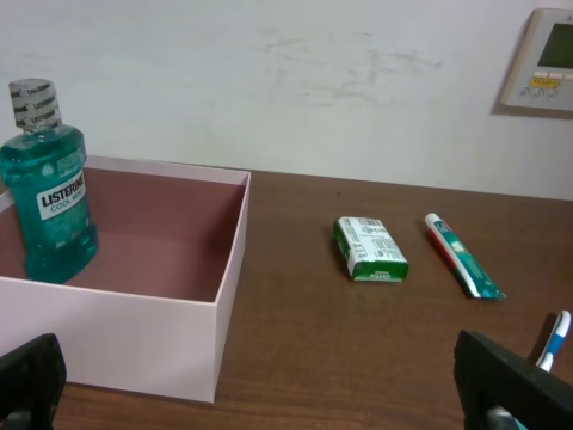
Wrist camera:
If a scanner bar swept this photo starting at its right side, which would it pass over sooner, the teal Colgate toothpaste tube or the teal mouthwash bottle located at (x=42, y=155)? the teal Colgate toothpaste tube
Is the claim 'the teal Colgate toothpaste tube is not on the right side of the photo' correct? no
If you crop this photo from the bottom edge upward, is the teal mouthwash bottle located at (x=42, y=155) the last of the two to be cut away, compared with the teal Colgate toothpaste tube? yes
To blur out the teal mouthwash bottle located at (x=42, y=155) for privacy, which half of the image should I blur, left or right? left
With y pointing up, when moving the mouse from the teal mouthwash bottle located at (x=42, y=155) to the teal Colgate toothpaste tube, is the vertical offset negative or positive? negative
